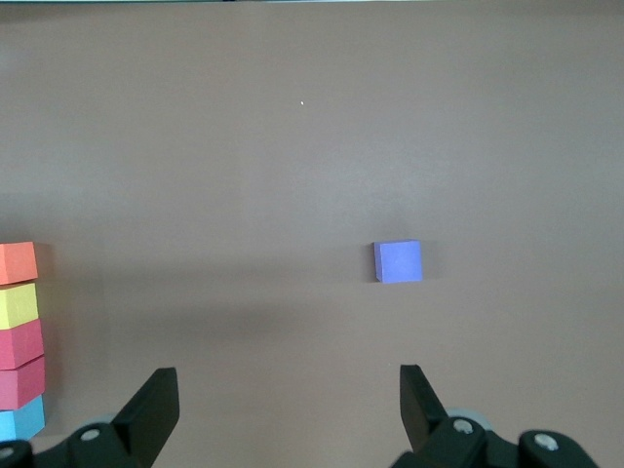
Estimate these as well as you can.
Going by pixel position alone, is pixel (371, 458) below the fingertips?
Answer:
yes
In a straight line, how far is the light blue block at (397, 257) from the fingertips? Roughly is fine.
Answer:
42 centimetres
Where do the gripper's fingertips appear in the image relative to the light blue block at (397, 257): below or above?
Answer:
below
